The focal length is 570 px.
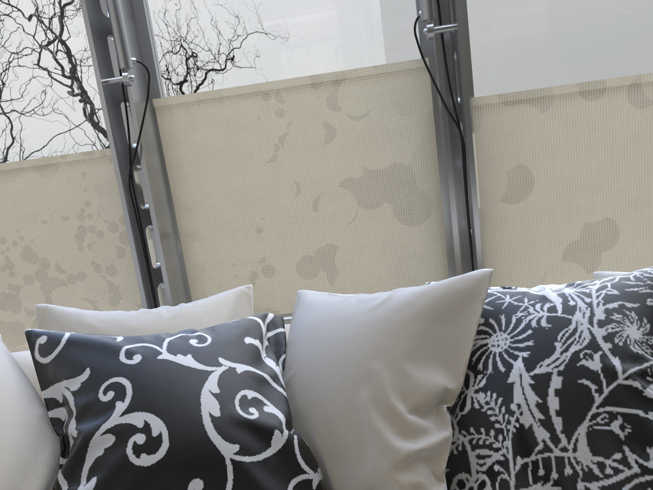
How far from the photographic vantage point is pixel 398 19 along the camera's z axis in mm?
2567

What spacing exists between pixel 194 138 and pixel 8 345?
157 centimetres

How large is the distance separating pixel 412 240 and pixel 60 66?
191 centimetres

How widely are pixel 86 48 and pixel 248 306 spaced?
5.99 feet

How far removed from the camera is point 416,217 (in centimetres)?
268

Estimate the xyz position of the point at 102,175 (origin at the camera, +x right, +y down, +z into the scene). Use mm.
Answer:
(-1109, -346, 2828)

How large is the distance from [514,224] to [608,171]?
0.46 metres

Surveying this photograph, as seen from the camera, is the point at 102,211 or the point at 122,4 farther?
the point at 102,211

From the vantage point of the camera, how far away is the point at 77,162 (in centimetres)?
283

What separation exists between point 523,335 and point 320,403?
0.44m

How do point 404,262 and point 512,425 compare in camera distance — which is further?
point 404,262

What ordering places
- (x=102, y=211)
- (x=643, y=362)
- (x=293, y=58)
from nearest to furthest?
(x=643, y=362) → (x=293, y=58) → (x=102, y=211)

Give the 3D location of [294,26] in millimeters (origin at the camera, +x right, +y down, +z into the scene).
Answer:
(-148, -1004, 2629)

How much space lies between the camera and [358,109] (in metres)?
2.61

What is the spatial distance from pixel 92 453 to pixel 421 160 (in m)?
1.98

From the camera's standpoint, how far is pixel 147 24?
106 inches

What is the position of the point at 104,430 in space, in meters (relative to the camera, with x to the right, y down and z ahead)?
(-0.40, 0.33, 1.02)

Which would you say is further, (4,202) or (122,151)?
(4,202)

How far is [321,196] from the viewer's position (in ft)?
8.91

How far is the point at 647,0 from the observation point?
243 centimetres

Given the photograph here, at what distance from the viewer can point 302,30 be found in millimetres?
2628

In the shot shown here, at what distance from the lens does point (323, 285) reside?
2.81m

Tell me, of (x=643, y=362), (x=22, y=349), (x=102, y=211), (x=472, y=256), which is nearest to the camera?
(x=643, y=362)
